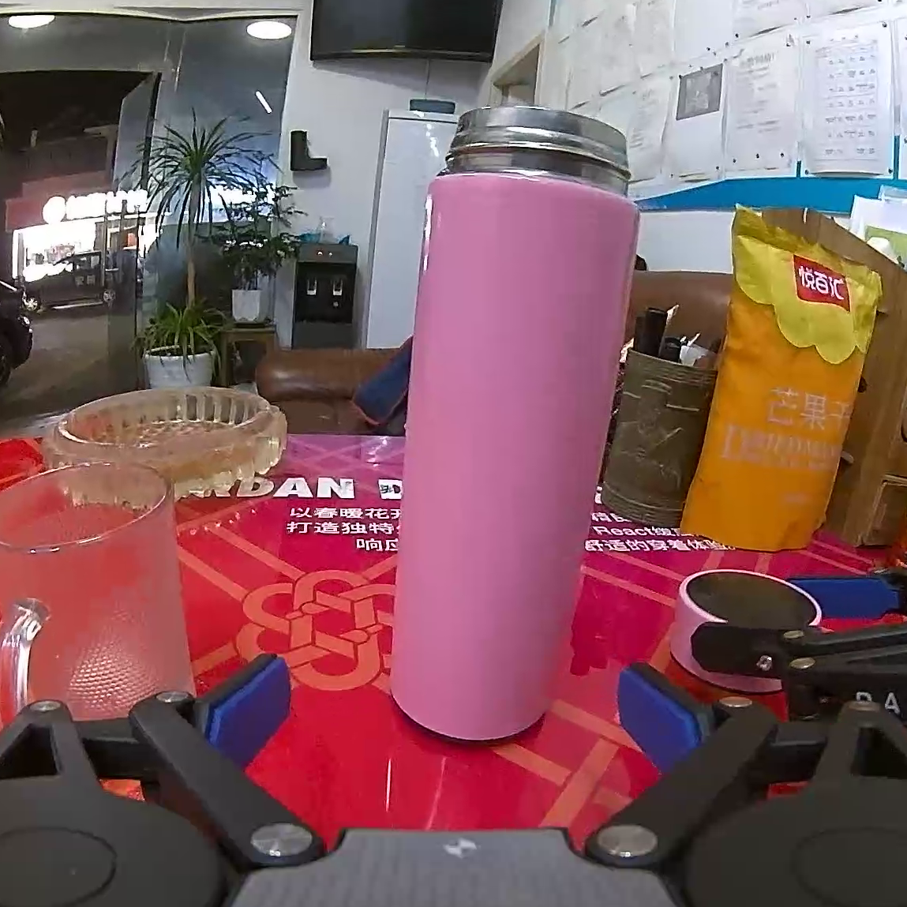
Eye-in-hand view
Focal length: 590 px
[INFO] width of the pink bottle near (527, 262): 6.4 cm.
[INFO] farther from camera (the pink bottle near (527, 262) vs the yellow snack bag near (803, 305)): The yellow snack bag.
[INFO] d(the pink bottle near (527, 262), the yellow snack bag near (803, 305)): 31.9 cm.
